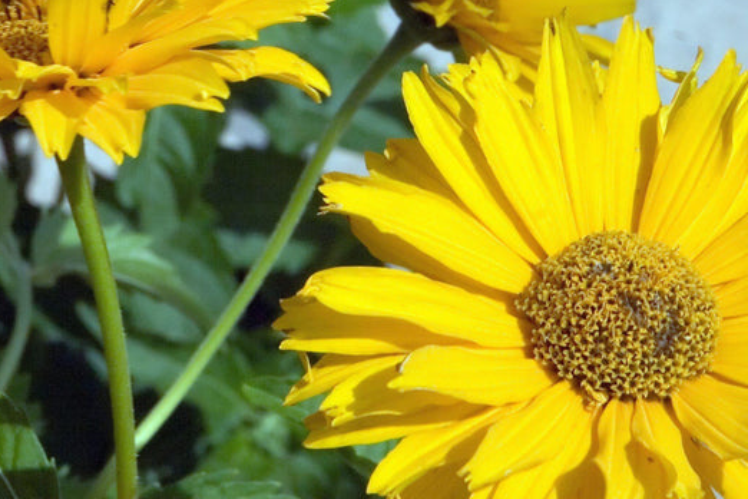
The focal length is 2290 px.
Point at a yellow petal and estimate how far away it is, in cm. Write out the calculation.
Pixel: (475, 374)
Edge pixels: (400, 369), (553, 380)
Size in pixels = sqrt((553 - 400)^2 + (380 - 369)^2) = 153 px
Actual size: about 1.6 cm
Distance from the camera = focal length * actual size / size in pixels = 2290 * 1.6 / 153 = 23.9 cm
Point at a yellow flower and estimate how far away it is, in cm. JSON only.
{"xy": [45, 17], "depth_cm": 25.5}
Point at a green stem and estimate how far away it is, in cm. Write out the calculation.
Pixel: (274, 241)
Edge pixels: (102, 495), (411, 26)
Size in pixels = sqrt((411 - 102)^2 + (495 - 26)^2) = 562 px
Actual size: about 6.5 cm
Distance from the camera = focal length * actual size / size in pixels = 2290 * 6.5 / 562 = 26.5 cm
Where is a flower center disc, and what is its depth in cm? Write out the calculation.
Pixel: (621, 317)
Edge pixels: (522, 293), (715, 340)
Size in pixels = sqrt((715 - 522)^2 + (340 - 293)^2) = 199 px
Actual size: about 2.1 cm
Distance from the camera = focal length * actual size / size in pixels = 2290 * 2.1 / 199 = 24.2 cm
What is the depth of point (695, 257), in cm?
25.1
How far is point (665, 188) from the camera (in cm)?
24.8
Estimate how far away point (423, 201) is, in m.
0.242
